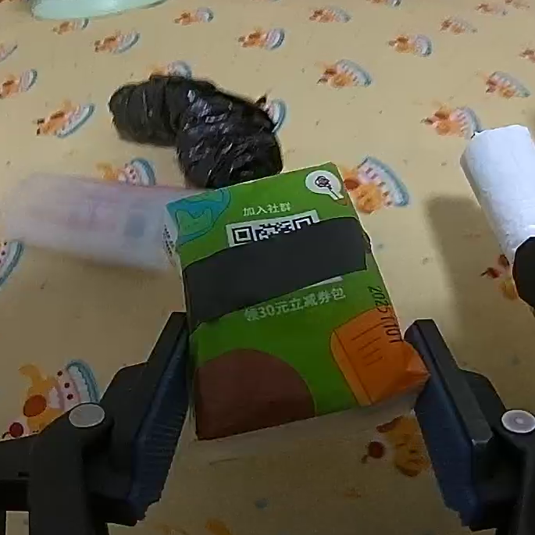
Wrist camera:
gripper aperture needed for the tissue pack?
about 4.6 cm
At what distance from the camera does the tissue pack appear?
about 10.6 cm
